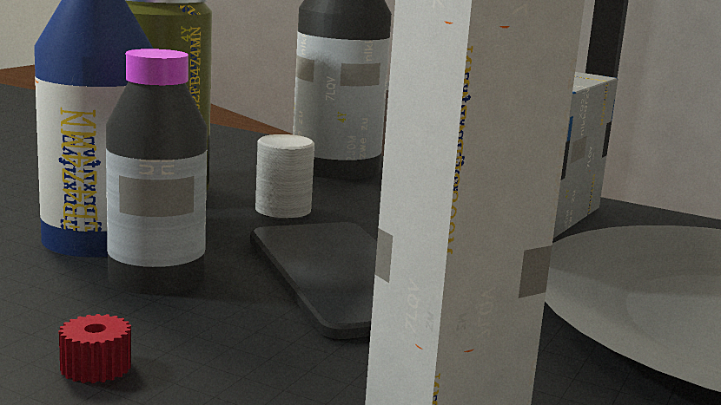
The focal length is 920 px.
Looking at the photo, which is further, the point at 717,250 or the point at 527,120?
the point at 717,250

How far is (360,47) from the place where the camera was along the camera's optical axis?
66.7 cm

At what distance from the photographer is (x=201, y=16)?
577 millimetres

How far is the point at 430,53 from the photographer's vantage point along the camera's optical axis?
11.11 inches

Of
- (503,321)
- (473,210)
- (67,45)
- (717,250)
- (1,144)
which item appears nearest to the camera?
(473,210)

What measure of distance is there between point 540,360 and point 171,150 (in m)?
0.201

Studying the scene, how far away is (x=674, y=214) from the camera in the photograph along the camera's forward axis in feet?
2.170

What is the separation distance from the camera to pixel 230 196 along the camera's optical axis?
63.4 centimetres

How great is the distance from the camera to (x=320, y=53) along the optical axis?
66.9 centimetres

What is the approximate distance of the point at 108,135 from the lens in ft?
1.487

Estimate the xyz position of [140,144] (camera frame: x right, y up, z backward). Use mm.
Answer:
(-106, 28, -442)

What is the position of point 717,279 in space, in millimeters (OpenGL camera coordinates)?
(205, -44, -527)

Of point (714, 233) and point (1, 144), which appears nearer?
point (714, 233)

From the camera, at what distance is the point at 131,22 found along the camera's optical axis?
496mm

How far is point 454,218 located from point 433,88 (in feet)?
0.133

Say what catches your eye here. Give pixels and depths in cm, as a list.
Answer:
- gear [95,348]: 37.2 cm
- bottle [80,110]: 48.4 cm
- phone [324,273]: 48.5 cm
- cylinder [284,176]: 58.4 cm

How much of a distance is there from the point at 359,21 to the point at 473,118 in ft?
1.311

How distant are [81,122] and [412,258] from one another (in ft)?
0.832
